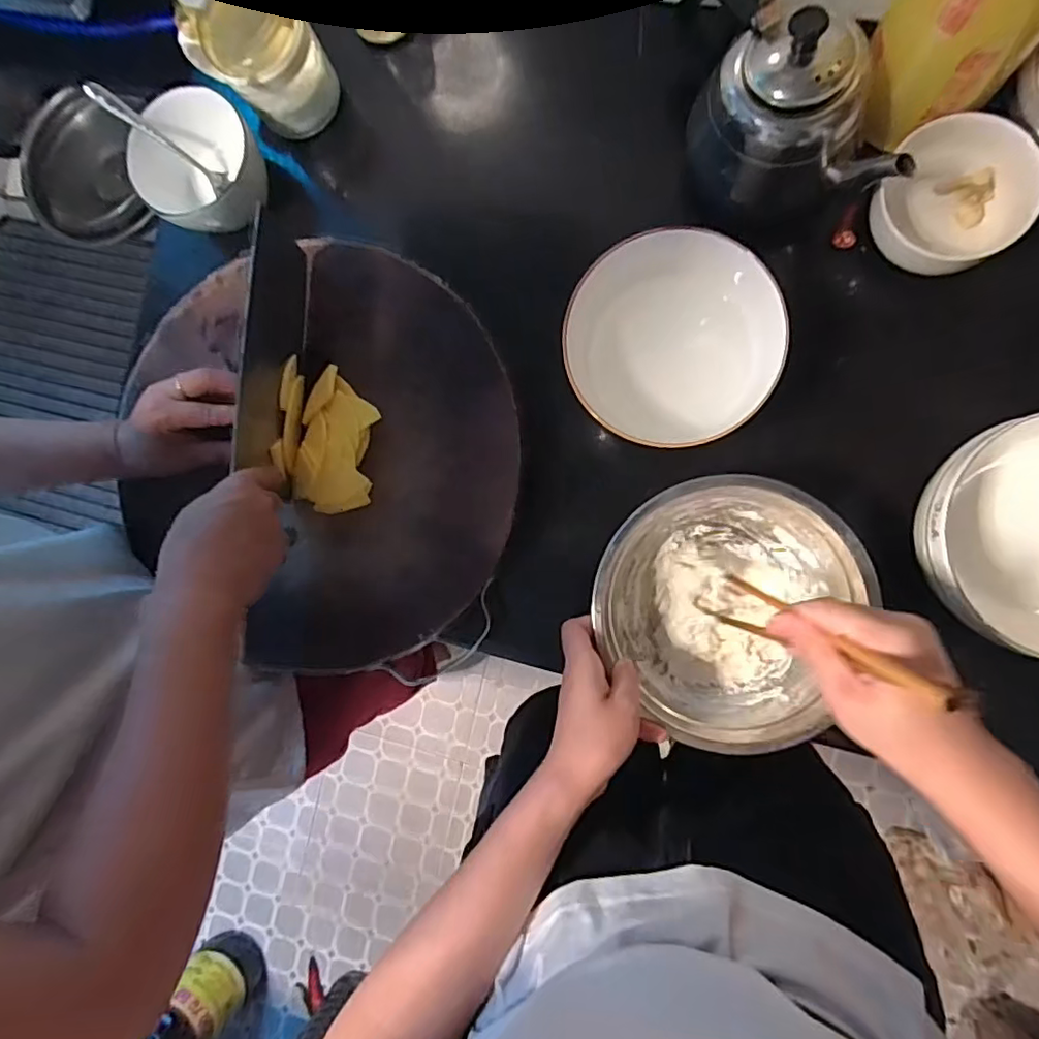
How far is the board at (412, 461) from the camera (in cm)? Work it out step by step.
Endpoints: (318, 237), (318, 674)
Actual size: about 37.3 cm
Size in pixels = 674 - 237 = 437 px
Focal length: about 610 px
Depth = focal length * actual size / size in pixels = 610 * 37.3 / 437 = 52.1 cm
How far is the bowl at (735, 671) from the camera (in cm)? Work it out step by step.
Endpoints: (589, 607), (879, 607)
Actual size: about 22.2 cm
Size in pixels = 879 - 589 = 290 px
Depth = focal length * actual size / size in pixels = 610 * 22.2 / 290 = 46.7 cm
